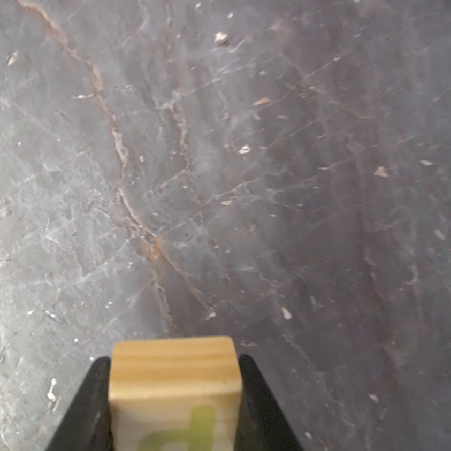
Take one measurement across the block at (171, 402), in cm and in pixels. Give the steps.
Real size ≈ 2.9 cm
Opposite edges: (110, 407), (240, 398)
Size in pixels = sqrt((240 - 110)^2 + (407 - 398)^2) = 130 px
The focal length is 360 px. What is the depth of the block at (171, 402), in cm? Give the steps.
Depth = focal length * real size / size in pixels = 360 * 2.9 / 130 = 8.0 cm
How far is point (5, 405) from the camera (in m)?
0.143
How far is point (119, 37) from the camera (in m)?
0.151
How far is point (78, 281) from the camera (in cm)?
14.7
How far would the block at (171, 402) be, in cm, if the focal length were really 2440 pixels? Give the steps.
Depth = focal length * real size / size in pixels = 2440 * 2.9 / 130 = 54.4 cm
